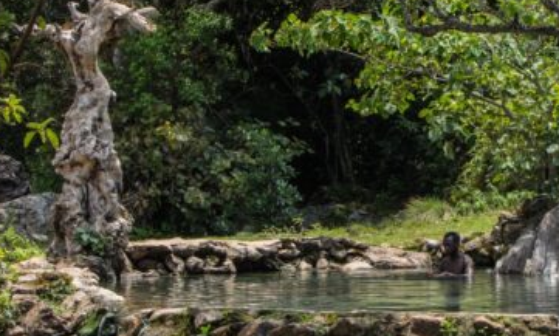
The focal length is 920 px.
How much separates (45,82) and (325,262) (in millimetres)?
8448

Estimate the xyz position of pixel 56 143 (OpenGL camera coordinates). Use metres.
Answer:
(-1.18, 0.13, -5.01)

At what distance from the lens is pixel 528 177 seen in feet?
45.3

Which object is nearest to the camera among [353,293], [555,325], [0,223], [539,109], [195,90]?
[555,325]

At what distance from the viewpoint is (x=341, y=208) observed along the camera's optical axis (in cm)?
2103

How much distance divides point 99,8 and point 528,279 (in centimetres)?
694

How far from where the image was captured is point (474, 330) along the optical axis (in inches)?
236

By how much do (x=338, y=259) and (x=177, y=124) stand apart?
17.9 feet

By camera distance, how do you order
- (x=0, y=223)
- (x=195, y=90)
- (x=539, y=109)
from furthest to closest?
(x=195, y=90), (x=0, y=223), (x=539, y=109)

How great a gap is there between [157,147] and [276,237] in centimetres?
351

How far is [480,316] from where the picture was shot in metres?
6.07

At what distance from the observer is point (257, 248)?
49.8 feet

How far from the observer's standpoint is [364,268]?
48.4 feet

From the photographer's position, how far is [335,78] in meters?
22.1

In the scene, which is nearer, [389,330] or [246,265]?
[389,330]

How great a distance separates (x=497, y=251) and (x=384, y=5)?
17.4ft

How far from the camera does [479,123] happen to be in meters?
15.6

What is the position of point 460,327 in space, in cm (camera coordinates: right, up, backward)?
(121, -106, -604)

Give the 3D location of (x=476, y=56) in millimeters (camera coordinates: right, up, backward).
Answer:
(2360, 1339, -10973)

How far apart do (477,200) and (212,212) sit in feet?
17.7

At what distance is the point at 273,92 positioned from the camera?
24118mm

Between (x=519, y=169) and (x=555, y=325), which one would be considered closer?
(x=555, y=325)

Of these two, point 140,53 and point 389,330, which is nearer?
point 389,330
